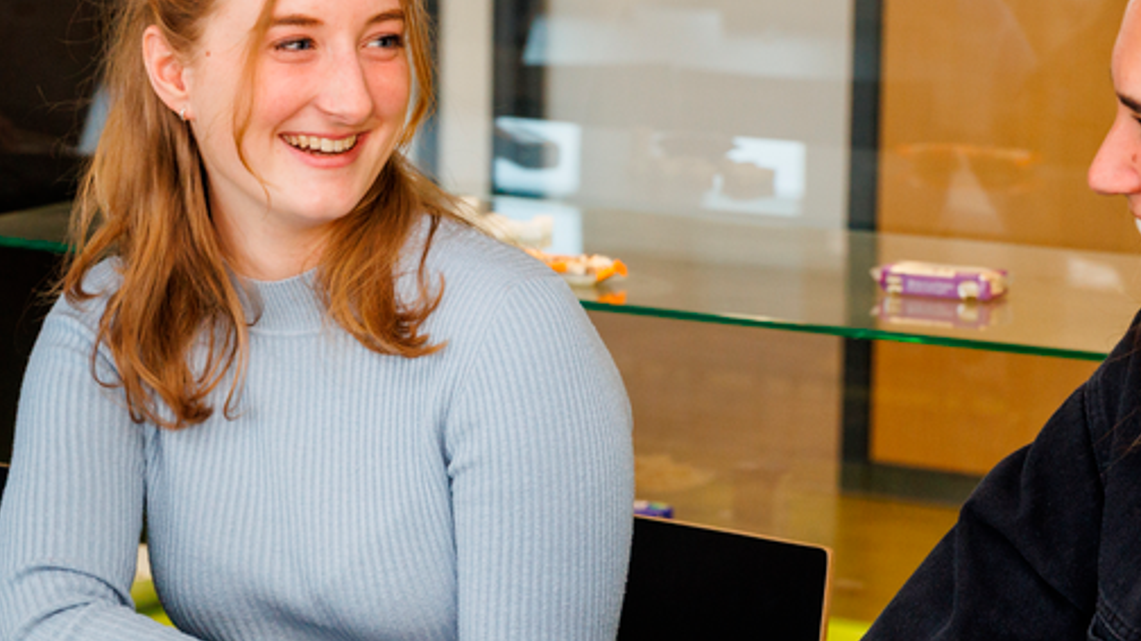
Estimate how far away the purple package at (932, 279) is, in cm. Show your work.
Endpoints: (872, 274), (1008, 287)
True size ≈ 15.1 cm
Apparent size = √((1008 − 872)² + (287 − 274)²) = 137 px
Focal length ≈ 2730 px
Distance from the camera = focal length × true size ÷ apparent size = 2730 × 15.1 ÷ 137 = 300.9 cm
